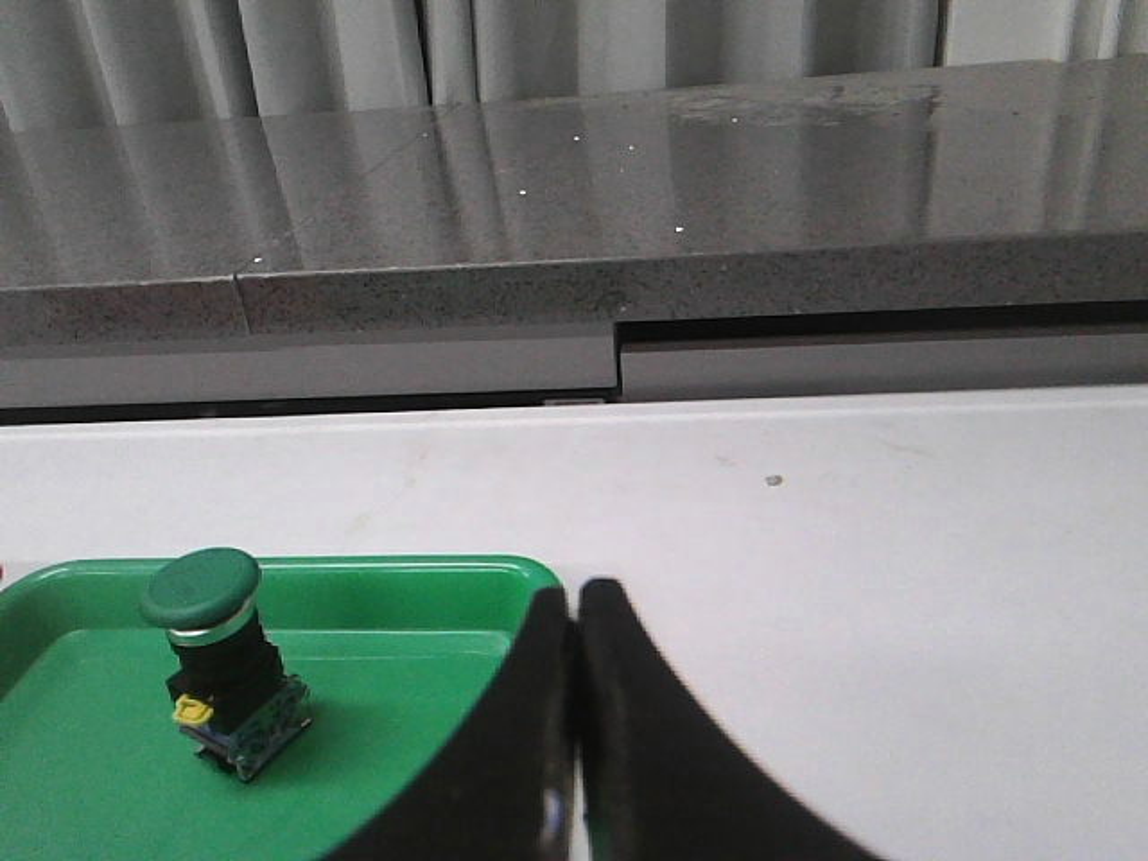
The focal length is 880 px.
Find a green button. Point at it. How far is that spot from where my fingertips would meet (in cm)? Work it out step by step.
Where the fingertips would meet: pixel (591, 652), depth: about 11.7 cm
Green button: pixel (217, 659), depth: about 29.8 cm
Ahead = object depth - fingertip depth = 29.8 - 11.7 = 18.1 cm
Right of the fingertips: about -12.0 cm
Down from the fingertips: about 5.1 cm
Total distance = sqrt(ahead^2 + right^2 + down^2) = sqrt(18.1^2 + (-12.0)^2 + 5.1^2) = 22.3 cm
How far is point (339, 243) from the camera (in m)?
0.581
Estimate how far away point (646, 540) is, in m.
0.428
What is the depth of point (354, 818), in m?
0.302
